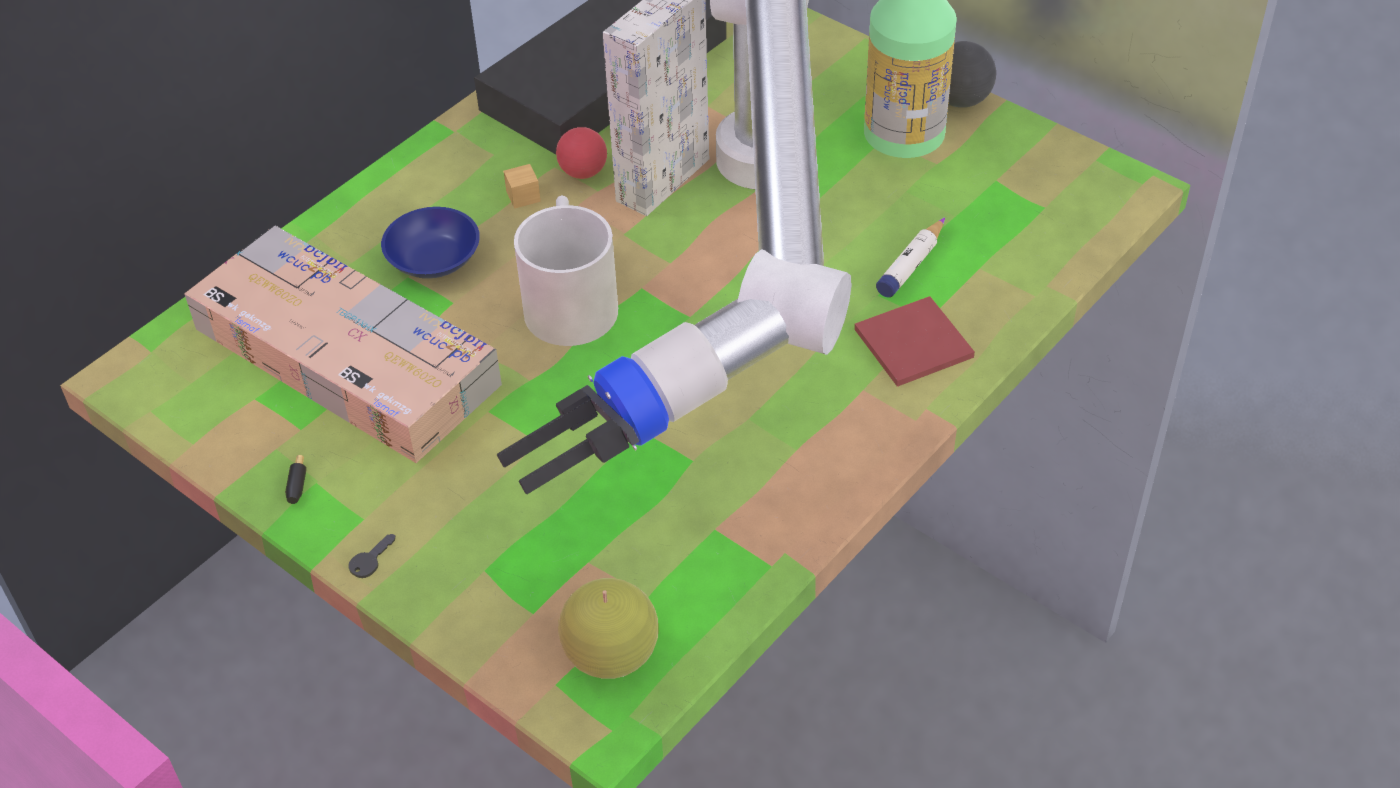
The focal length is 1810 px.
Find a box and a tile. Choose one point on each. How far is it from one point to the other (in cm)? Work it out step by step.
Box: at (345, 342), depth ~ 134.8 cm
Tile: at (914, 341), depth ~ 138.3 cm
Difference in the image plane ~ 42.8 cm
Depth difference = 138.3 - 134.8 = 3.5 cm
Total distance = sqrt(difference in the image plane**2 + depth difference**2) = sqrt(42.8**2 + 3.5**2) = 42.9 cm
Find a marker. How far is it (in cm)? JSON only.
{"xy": [909, 260], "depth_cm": 142.9}
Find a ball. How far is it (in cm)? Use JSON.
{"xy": [581, 153], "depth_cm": 149.6}
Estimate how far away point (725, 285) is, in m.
1.438
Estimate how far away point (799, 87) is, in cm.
127.8
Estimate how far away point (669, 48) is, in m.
1.406
